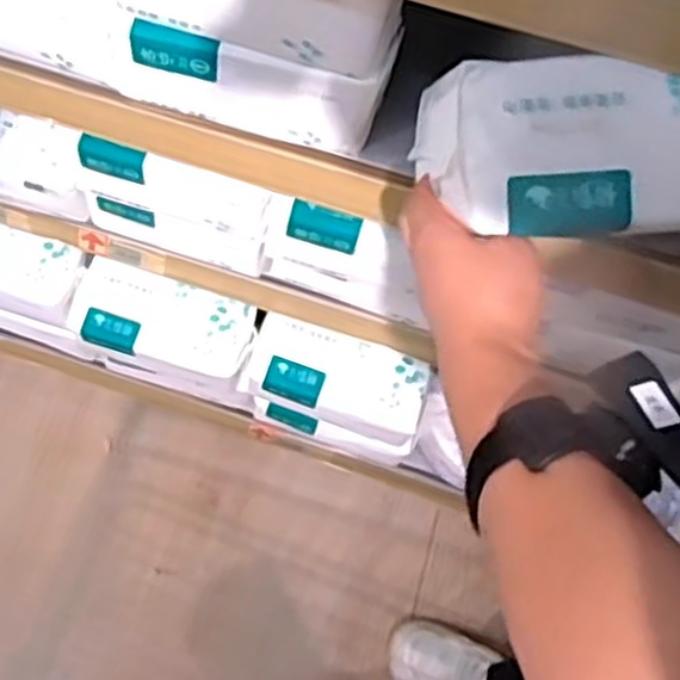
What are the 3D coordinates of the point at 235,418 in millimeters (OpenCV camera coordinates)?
(-142, 104, 1197)

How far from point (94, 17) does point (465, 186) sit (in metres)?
0.31

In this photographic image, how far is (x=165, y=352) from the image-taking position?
1.00 metres

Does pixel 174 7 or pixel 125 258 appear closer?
pixel 174 7

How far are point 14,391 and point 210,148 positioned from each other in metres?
0.79

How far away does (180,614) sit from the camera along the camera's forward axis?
126.1 cm

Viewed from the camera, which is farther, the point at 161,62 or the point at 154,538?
the point at 154,538

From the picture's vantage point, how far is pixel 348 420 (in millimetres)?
1036

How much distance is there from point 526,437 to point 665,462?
59 mm

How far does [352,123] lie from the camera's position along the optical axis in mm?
661

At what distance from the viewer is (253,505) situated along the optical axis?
1310 mm

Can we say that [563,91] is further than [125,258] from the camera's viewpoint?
No

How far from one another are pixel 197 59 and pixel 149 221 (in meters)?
0.31

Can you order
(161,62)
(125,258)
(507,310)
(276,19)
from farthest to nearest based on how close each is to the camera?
(125,258), (161,62), (276,19), (507,310)

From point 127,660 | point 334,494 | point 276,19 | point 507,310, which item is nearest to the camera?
point 507,310

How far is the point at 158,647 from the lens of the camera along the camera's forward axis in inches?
48.94

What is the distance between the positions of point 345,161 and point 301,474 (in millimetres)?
832

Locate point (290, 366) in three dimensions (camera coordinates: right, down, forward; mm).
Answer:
(-57, 30, 1009)

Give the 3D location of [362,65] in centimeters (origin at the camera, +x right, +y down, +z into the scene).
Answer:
(1.5, -18.9, 60.1)

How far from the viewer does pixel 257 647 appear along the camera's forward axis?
126.2 centimetres

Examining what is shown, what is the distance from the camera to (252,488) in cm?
132.0

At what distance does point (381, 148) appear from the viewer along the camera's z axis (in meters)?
0.70

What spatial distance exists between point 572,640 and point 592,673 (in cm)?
1.5
